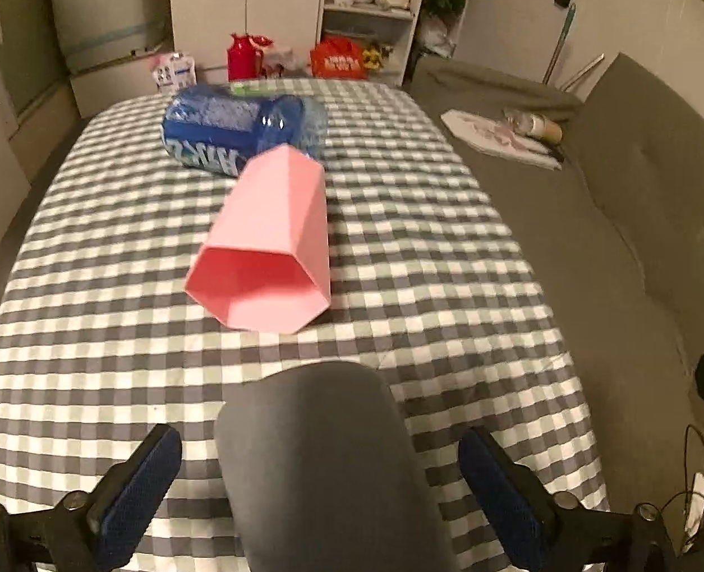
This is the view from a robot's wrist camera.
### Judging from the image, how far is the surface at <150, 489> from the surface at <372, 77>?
2053 mm.

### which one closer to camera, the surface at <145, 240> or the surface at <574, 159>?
The surface at <145, 240>.

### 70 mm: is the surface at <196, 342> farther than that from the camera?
Yes.

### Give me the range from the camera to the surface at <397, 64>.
1686 mm.

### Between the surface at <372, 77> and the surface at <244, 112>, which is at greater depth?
The surface at <372, 77>.

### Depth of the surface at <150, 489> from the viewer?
72 mm.

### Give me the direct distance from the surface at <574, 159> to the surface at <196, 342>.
1126 mm.

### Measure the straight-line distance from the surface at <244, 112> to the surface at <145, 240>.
107 mm.

